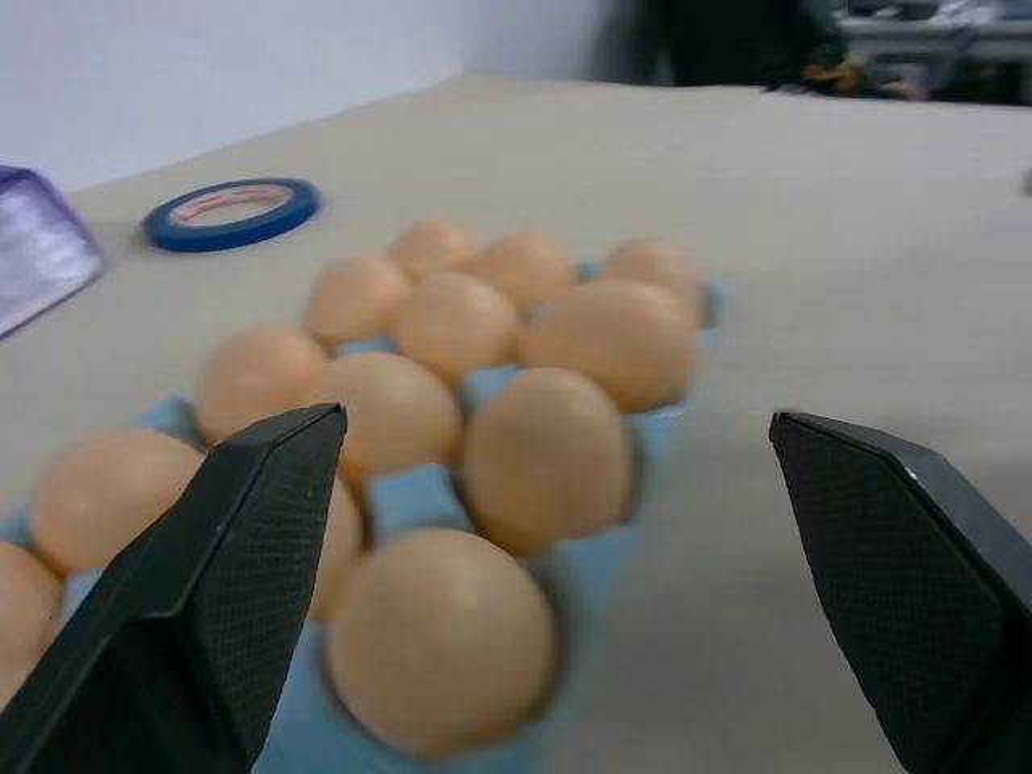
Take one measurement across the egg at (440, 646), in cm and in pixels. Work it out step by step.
Actual span: about 4.4 cm
Opposite edges: (363, 724), (519, 568)
Span in the image = sqrt((519 - 363)^2 + (724 - 568)^2) = 221 px
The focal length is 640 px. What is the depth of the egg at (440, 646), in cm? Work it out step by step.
Distance from the camera = focal length * actual span / span in the image = 640 * 4.4 / 221 = 12.7 cm
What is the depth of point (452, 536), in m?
0.15
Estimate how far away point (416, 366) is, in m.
0.20
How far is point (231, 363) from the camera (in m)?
0.20
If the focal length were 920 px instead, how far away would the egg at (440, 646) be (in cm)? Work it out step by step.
Distance from the camera = focal length * actual span / span in the image = 920 * 4.4 / 221 = 18.3 cm
